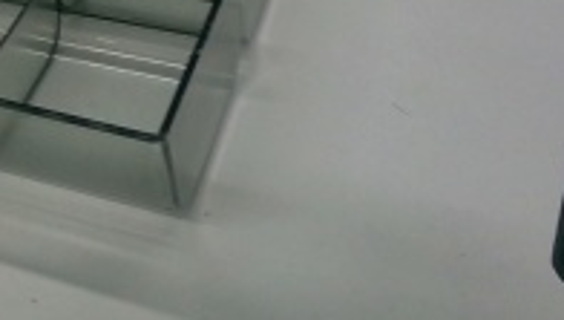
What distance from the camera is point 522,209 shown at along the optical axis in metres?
0.177

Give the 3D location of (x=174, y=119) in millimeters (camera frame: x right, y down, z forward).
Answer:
(-23, -8, 128)

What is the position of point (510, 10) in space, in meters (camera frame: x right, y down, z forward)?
(0.076, -0.051, 0.219)

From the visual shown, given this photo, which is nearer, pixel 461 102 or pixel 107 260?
pixel 107 260

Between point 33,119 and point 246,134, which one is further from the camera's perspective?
point 246,134

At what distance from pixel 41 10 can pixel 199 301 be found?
0.101 m

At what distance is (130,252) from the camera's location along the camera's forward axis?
6.41 inches

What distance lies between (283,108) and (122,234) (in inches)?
2.43

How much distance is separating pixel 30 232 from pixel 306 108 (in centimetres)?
8.8

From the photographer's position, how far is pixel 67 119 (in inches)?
5.06

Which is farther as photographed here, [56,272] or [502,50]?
[502,50]

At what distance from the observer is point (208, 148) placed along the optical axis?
6.96 inches

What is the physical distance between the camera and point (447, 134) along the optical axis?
0.622 ft

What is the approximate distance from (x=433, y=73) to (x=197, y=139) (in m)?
0.084

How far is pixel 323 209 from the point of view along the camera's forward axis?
0.570ft

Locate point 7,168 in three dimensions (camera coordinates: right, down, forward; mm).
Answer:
(-77, 3, 167)

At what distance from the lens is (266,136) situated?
0.609ft

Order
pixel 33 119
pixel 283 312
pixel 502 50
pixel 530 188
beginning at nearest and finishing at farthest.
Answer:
pixel 33 119 → pixel 283 312 → pixel 530 188 → pixel 502 50

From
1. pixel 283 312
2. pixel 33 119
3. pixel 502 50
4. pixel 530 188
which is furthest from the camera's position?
pixel 502 50

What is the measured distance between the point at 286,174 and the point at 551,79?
89 mm

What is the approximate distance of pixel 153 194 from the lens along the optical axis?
6.12 inches

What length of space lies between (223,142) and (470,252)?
0.236ft

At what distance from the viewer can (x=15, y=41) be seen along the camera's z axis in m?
0.174
